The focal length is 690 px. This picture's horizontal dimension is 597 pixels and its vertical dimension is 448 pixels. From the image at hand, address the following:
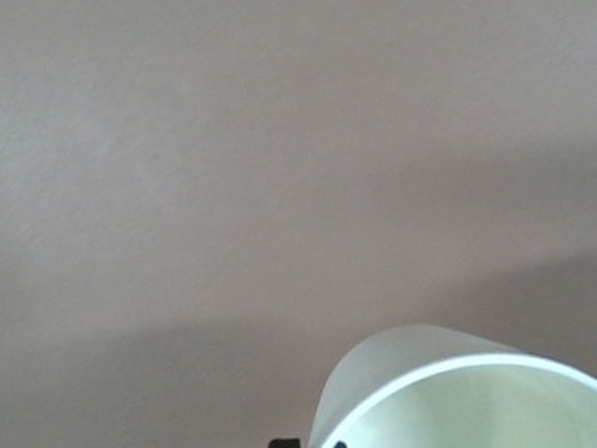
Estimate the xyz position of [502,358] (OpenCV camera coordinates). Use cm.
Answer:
(4.0, 2.6, 13.0)

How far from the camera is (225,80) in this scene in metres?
0.312

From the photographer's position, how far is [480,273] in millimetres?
316

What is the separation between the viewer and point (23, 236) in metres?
0.321

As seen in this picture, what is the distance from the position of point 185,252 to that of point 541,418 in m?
0.186

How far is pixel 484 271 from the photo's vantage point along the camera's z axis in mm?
316

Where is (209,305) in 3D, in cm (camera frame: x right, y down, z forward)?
(-4.1, 3.8, 32.2)

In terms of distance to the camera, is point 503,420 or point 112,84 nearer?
point 503,420

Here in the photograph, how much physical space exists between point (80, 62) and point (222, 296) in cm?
12.2

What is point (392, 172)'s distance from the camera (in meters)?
0.313

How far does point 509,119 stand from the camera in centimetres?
31.0

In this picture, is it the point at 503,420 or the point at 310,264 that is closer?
the point at 503,420

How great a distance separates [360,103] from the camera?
0.311m

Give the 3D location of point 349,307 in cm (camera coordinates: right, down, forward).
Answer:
(2.4, 3.9, 32.0)

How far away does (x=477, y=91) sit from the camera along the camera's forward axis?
0.309 metres

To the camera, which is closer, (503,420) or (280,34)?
(503,420)

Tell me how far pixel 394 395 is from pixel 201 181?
0.494 feet

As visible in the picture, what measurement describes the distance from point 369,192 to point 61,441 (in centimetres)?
18.7

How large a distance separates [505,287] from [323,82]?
12.7 centimetres

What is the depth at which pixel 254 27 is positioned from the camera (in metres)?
0.310

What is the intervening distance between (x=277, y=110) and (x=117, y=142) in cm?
7.3
